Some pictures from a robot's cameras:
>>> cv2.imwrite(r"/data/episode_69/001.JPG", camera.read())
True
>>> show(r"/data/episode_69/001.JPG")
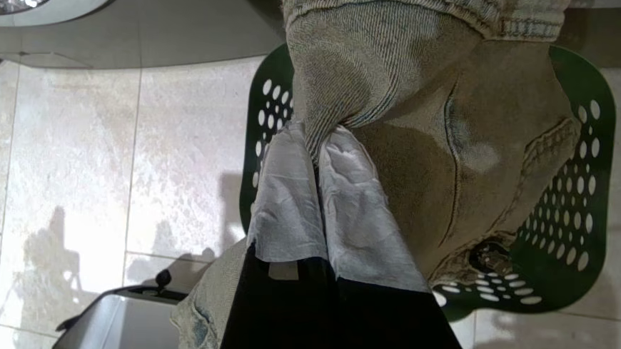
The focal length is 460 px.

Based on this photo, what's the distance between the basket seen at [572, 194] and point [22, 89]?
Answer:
107.9 centimeters
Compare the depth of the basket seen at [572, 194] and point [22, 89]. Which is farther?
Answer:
point [22, 89]
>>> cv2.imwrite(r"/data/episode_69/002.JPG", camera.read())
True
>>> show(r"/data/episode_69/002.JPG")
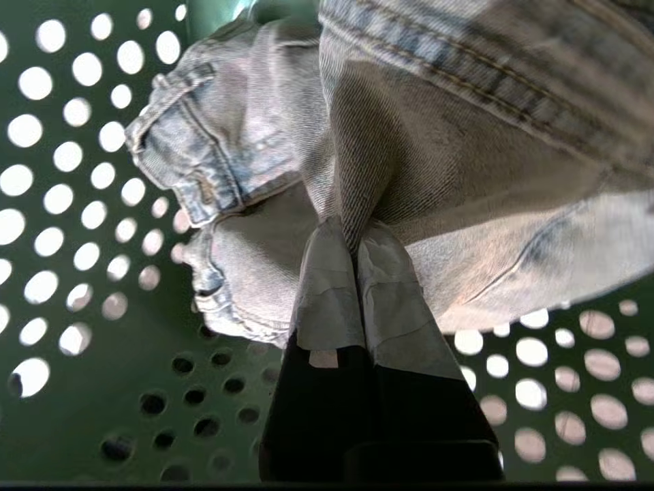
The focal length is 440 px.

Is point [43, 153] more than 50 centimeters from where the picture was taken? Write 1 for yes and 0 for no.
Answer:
0
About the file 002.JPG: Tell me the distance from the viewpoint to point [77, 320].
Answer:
27.6 centimeters
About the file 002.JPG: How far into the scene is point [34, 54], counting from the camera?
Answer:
21.7 centimeters
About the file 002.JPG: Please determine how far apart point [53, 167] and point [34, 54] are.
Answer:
6.0 centimeters
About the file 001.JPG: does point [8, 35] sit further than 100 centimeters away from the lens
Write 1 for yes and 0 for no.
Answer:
0
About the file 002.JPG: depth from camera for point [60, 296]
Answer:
26.4 centimeters
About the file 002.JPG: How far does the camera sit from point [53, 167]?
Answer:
24.5 centimeters
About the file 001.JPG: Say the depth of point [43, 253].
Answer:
97.3 centimeters
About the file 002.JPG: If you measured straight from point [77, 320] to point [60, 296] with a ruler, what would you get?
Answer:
2.0 centimeters
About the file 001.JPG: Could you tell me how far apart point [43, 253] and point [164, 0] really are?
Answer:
68.5 centimeters
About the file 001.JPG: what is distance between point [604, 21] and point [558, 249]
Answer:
38.6 centimeters
